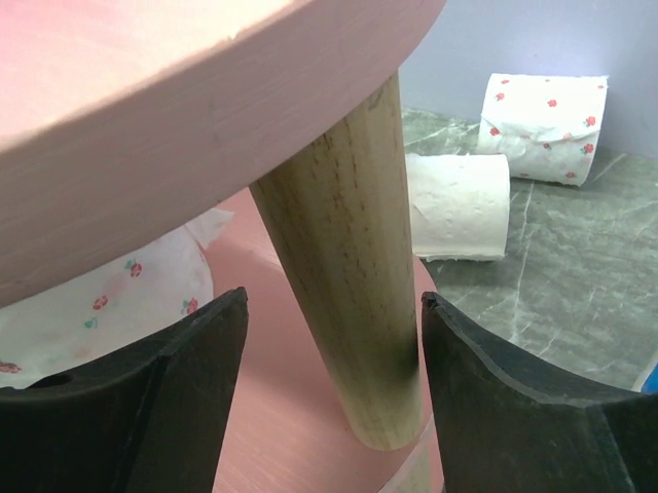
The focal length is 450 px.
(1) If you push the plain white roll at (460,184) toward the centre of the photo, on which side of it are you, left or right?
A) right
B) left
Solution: A) right
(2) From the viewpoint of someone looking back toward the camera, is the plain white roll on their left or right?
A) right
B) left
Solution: B) left
